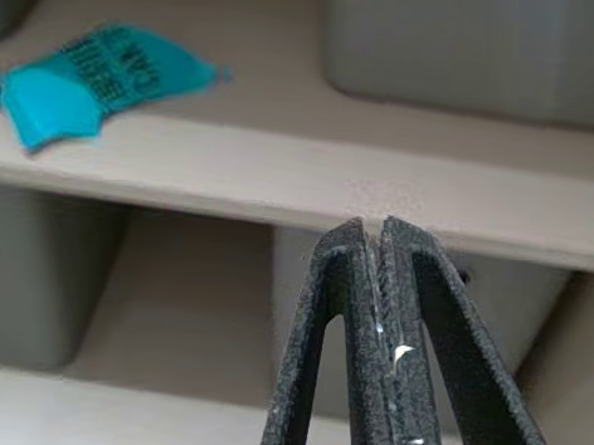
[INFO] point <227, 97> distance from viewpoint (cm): 56.2
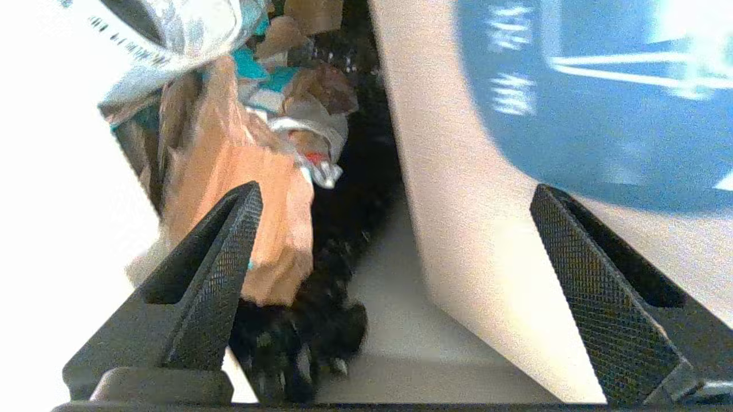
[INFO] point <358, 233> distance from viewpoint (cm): 36.9
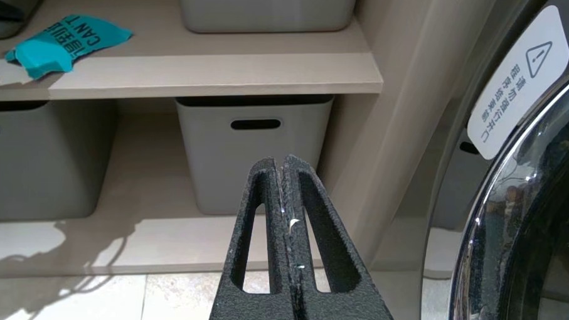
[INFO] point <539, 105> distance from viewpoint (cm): 25.8
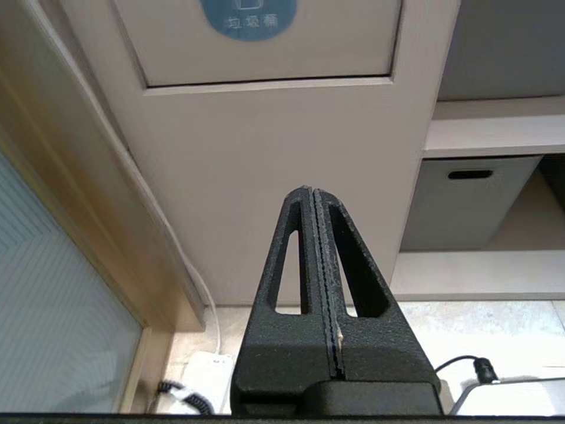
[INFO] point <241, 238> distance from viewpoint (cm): 64.3
